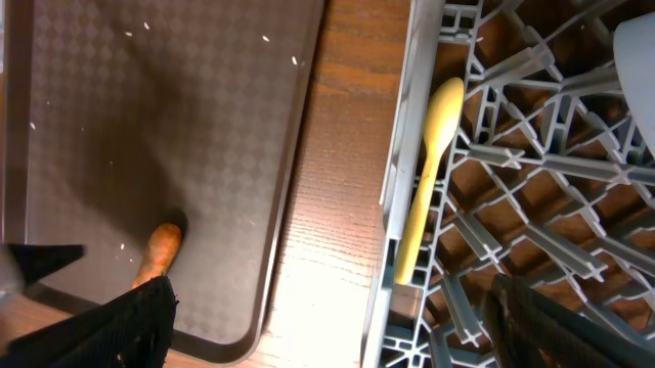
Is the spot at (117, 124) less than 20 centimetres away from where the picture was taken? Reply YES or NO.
NO
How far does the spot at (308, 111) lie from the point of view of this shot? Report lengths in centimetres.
28.6
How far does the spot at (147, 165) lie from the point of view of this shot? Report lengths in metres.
0.320
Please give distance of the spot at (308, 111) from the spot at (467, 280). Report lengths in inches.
7.7
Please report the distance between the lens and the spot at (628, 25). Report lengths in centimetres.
17.4
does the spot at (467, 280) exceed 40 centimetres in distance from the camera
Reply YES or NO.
NO
